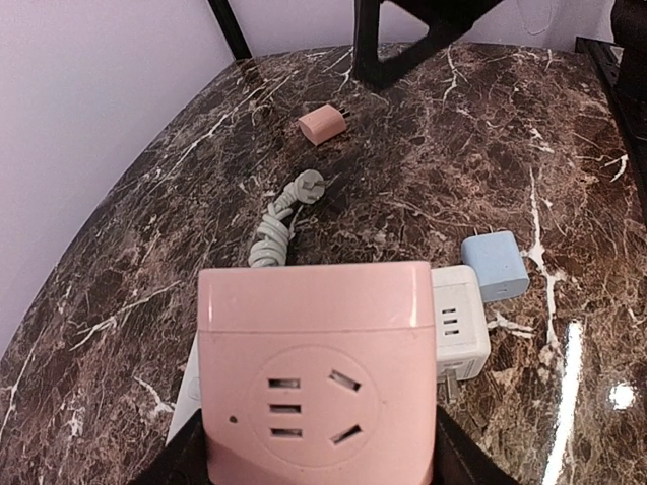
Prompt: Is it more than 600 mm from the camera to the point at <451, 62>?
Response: no

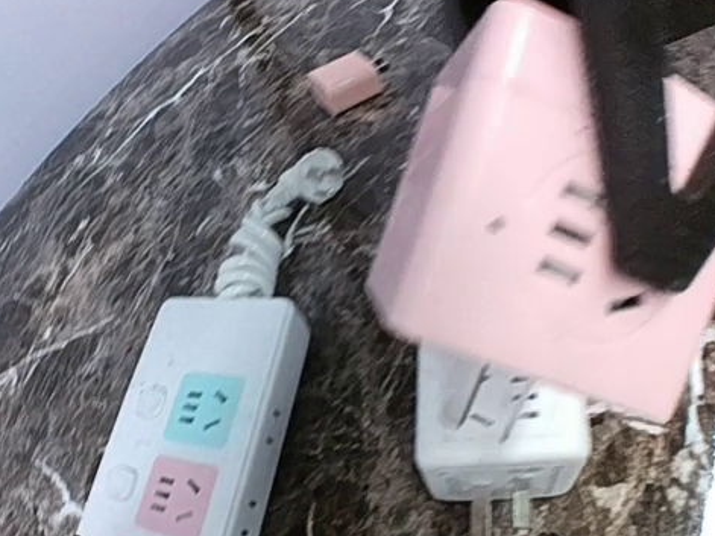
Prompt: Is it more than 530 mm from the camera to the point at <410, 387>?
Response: no

